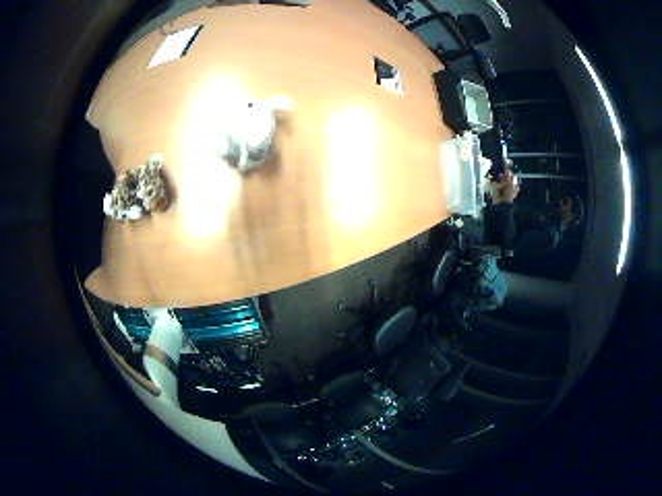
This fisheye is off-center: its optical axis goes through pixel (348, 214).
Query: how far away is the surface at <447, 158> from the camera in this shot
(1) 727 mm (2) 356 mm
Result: (1) 727 mm
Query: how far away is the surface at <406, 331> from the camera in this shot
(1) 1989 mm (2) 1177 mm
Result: (2) 1177 mm
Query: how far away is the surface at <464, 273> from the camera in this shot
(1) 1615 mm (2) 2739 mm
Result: (1) 1615 mm
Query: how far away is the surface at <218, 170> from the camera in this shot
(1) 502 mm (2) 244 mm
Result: (2) 244 mm
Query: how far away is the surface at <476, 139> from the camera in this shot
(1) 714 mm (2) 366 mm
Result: (1) 714 mm
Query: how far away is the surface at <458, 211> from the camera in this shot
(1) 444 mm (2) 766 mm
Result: (2) 766 mm
